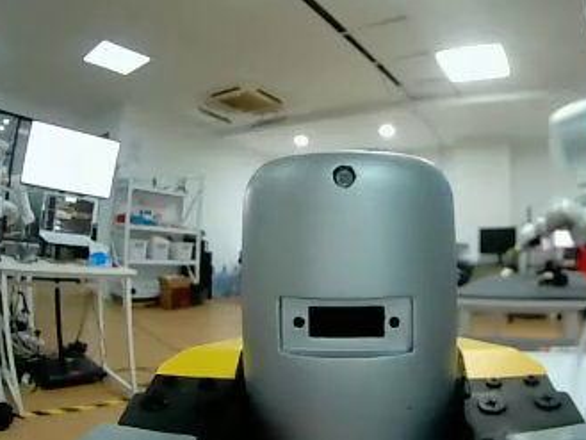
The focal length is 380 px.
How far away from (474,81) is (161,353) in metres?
3.854

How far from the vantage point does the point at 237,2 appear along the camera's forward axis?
2.487 metres

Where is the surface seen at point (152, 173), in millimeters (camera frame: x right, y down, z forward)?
(-1927, -581, 4864)

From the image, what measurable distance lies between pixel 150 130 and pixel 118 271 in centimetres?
351.4

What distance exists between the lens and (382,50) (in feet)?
9.953

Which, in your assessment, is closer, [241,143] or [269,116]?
[269,116]

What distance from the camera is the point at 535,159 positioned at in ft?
13.851

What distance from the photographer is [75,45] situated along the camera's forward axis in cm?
307.1

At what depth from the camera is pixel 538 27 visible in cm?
222.8

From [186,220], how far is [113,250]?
1.178 metres

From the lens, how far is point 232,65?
3.532m

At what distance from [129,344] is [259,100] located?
3.364 metres

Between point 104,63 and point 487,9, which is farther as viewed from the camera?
point 104,63

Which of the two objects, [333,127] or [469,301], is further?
[333,127]

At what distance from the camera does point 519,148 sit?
14.229 ft

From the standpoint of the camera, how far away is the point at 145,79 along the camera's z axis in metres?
3.881

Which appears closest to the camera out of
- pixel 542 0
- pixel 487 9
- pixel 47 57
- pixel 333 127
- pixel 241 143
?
pixel 542 0

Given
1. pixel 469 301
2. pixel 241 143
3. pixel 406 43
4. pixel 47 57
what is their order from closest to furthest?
pixel 469 301 → pixel 406 43 → pixel 47 57 → pixel 241 143

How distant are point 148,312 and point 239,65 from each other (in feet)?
9.300

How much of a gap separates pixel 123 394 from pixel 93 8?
285.5 cm

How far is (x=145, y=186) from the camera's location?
14.924 ft

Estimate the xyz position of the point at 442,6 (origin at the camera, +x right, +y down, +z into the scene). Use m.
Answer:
(1.046, -1.553, 2.263)

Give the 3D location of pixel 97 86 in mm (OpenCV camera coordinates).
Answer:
(-2498, -1546, 4029)
